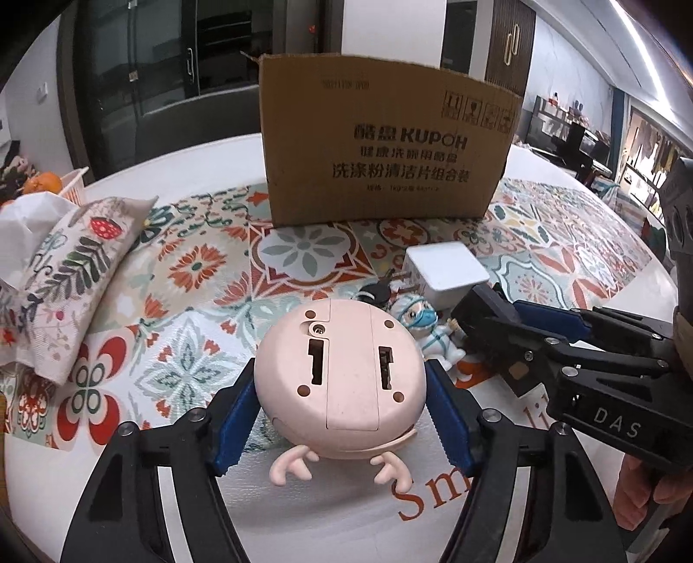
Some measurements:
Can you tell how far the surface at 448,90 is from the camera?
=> 14.9 cm
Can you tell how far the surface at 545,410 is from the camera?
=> 12.3 cm
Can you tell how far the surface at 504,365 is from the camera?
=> 12.5 cm
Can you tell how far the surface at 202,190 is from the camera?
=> 28.8 cm
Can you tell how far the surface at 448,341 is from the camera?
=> 13.9 cm
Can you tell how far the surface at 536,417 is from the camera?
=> 12.0 cm
